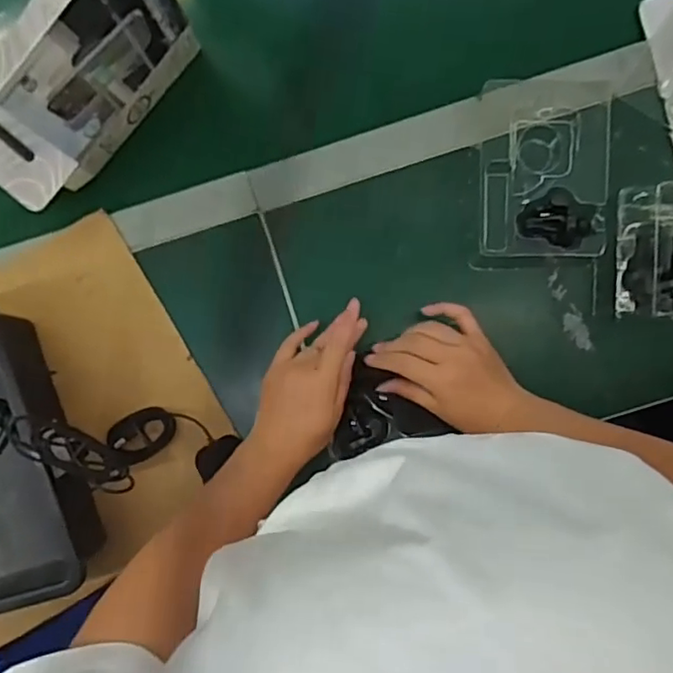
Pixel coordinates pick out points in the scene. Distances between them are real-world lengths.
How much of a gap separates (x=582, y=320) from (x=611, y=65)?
0.795 feet

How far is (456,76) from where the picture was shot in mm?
624

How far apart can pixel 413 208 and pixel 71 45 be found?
310 millimetres

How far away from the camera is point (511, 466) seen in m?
0.296

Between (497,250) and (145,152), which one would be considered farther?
(145,152)

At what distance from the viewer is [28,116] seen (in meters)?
0.491

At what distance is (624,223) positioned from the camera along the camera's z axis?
547 millimetres

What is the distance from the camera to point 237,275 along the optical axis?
0.615 m

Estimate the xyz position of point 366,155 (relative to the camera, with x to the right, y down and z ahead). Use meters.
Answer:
(0.030, -0.172, 0.603)

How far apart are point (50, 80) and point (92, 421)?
1.002ft

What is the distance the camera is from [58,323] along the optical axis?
0.613 m

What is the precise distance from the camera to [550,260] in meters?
0.596

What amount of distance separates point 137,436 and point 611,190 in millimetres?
508

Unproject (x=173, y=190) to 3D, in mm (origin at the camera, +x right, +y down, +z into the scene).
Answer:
(-167, -147, 646)

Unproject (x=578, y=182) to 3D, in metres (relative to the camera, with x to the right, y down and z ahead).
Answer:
(0.232, -0.144, 0.581)

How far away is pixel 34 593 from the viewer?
0.514m

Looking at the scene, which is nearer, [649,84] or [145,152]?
[649,84]

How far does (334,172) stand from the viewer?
604 millimetres

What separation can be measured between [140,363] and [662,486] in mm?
492

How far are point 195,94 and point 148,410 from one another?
1.061 ft

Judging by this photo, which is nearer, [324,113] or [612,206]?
[612,206]
